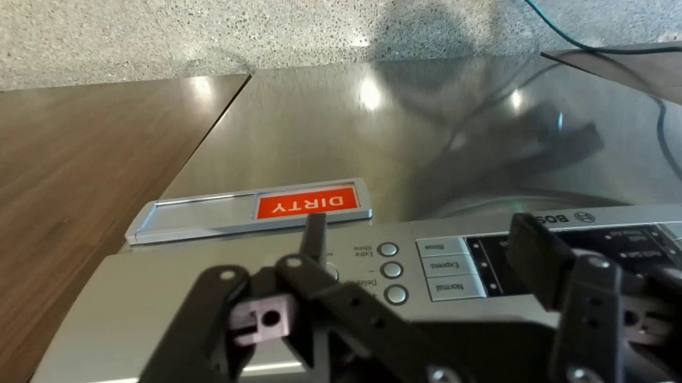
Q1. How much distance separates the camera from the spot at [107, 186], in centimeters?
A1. 38.5cm.

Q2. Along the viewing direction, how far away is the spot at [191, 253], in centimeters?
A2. 25.3cm.

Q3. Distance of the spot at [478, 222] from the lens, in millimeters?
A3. 252mm.

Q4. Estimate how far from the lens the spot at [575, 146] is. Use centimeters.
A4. 39.6cm.

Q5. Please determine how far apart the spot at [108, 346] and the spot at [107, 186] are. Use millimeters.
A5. 232mm.

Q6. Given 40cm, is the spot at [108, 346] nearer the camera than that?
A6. Yes.

